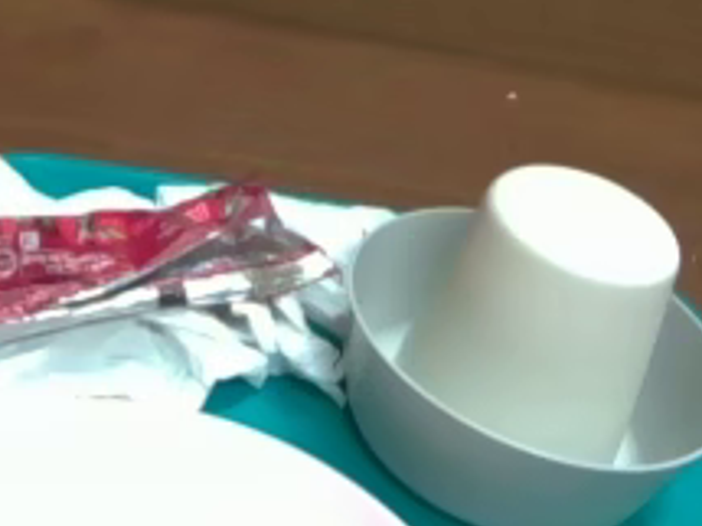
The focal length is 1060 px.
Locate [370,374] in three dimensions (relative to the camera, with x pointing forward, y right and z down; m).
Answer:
(0.321, 0.004, 0.032)

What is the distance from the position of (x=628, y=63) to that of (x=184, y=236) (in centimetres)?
38.8

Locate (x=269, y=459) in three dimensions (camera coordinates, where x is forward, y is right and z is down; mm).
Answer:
(285, -22, 51)

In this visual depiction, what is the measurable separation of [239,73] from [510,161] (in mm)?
145

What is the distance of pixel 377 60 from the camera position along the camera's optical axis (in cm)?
59.7

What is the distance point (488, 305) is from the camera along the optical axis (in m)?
0.315

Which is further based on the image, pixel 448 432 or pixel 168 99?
pixel 168 99

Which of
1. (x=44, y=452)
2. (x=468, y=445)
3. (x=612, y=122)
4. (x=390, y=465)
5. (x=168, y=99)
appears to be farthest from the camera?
(x=612, y=122)

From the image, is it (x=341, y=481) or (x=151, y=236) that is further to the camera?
(x=151, y=236)

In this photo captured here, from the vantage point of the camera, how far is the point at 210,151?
18.80 inches

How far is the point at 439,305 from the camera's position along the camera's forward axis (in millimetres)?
331

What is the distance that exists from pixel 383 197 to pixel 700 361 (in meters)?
0.169

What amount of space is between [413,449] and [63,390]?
0.343ft

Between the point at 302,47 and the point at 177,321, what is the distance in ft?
0.965

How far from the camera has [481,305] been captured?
1.034 ft

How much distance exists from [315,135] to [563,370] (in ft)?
0.752

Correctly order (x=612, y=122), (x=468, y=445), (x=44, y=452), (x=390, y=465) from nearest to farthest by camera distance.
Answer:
(x=44, y=452)
(x=468, y=445)
(x=390, y=465)
(x=612, y=122)

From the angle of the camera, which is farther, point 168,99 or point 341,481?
point 168,99

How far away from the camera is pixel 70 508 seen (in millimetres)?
278

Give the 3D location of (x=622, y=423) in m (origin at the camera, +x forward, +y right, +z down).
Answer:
(0.338, 0.079, 0.047)

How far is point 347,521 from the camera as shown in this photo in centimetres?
28.1

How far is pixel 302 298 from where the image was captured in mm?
356

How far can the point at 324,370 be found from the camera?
1.136 feet
